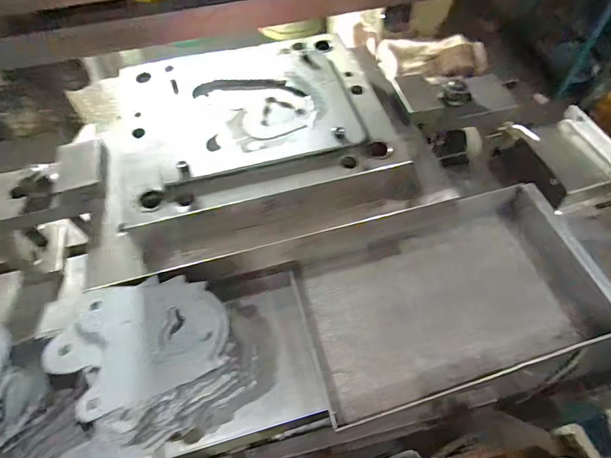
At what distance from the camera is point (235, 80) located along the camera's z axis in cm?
54.5

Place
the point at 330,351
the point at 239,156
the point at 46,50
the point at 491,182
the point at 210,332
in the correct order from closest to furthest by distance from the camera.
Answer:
1. the point at 210,332
2. the point at 239,156
3. the point at 330,351
4. the point at 491,182
5. the point at 46,50

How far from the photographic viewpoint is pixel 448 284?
0.590 m

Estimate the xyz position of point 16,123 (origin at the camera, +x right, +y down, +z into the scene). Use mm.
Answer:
(-552, -203, 799)

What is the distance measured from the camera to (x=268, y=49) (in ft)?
1.925

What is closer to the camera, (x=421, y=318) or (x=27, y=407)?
(x=27, y=407)

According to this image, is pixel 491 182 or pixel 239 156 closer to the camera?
pixel 239 156

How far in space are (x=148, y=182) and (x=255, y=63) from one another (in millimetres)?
238

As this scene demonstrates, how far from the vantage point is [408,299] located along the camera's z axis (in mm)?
575

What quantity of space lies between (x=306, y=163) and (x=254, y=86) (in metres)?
0.150

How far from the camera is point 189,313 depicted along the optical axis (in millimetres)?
414

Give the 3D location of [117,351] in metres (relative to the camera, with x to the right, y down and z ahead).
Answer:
(-0.183, 0.120, 0.402)

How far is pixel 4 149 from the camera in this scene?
2.609ft

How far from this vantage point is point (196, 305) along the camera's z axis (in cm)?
41.7

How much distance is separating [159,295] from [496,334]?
0.443 meters

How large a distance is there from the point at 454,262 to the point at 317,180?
11.18 inches

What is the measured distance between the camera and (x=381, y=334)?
0.544m

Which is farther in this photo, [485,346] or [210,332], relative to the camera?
[485,346]

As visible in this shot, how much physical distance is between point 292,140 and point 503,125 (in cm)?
42.1

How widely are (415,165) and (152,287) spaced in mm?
355

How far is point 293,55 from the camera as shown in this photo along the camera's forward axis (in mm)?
566

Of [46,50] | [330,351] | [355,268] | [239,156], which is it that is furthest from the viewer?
[46,50]

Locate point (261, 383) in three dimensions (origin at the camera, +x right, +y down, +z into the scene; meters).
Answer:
(-0.056, 0.199, 0.517)
